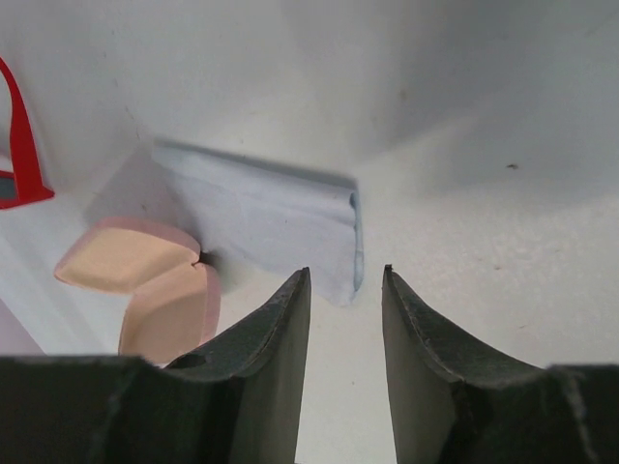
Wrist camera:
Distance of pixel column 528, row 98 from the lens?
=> 12.6 centimeters
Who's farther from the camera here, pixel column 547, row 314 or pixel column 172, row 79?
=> pixel column 172, row 79
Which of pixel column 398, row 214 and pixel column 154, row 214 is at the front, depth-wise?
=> pixel column 398, row 214
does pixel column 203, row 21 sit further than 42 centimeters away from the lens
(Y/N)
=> N
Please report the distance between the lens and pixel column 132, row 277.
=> 34.2 centimeters
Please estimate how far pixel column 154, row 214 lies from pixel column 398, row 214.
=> 19.0 centimeters
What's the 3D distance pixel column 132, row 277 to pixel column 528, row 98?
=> 31.0 centimeters
